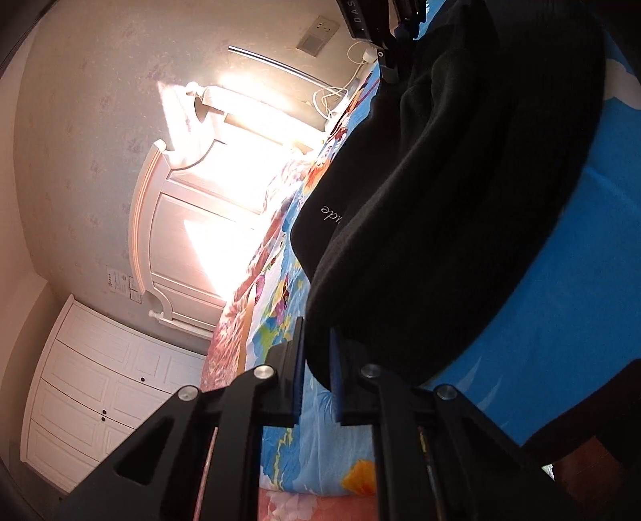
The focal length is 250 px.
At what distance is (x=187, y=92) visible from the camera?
0.667m

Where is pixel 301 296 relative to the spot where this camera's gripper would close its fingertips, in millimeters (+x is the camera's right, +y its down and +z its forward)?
(-26, 13, 228)

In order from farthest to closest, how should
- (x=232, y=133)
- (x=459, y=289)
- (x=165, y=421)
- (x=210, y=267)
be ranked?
(x=210, y=267) → (x=232, y=133) → (x=459, y=289) → (x=165, y=421)

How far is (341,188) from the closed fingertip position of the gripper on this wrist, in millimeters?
146

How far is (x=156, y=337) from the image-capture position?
5.791ft

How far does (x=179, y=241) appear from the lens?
111.4 cm

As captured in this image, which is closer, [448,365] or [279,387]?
[279,387]

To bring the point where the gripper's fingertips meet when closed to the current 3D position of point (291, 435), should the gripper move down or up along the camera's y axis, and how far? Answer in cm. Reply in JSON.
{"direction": "down", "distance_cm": 16.4}

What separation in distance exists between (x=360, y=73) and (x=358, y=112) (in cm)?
44.0

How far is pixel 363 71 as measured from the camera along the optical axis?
0.638m

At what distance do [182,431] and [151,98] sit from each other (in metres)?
1.186

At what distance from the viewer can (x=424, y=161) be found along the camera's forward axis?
81 millimetres

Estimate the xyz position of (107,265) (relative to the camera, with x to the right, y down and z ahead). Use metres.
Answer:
(-1.466, 0.010, 1.232)

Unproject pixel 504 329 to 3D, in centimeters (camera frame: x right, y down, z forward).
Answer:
(8.4, 3.0, 8.6)

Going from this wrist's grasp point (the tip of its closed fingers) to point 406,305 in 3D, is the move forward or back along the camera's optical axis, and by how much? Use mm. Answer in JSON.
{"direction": "back", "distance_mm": 29}

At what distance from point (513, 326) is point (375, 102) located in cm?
22.3

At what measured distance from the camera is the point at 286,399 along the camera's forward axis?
66mm

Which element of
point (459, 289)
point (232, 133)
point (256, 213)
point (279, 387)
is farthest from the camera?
point (256, 213)

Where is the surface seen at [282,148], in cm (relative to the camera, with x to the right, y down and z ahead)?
(-14.6, -44.9, 87.7)

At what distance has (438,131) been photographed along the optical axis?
78 mm

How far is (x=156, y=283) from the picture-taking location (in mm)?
1292

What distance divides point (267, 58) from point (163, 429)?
3.104ft

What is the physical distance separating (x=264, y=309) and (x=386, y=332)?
1.556ft

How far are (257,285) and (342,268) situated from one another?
615 millimetres

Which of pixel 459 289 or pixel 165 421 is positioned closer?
pixel 165 421

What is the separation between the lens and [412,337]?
105mm

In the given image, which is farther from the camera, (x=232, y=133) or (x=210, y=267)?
(x=210, y=267)
